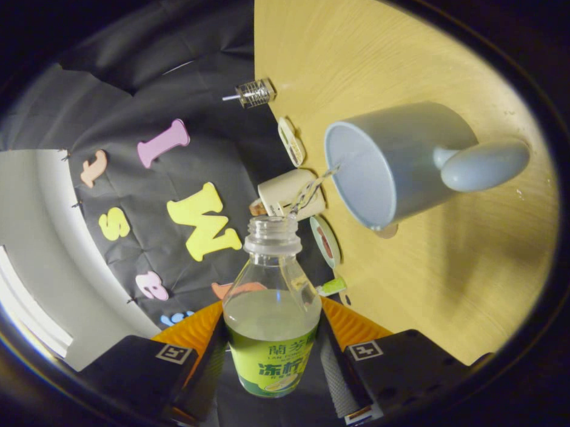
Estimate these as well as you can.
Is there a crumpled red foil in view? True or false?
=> False.
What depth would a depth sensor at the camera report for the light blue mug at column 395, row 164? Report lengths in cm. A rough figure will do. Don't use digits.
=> Seven centimetres.
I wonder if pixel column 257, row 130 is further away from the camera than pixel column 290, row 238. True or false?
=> True.
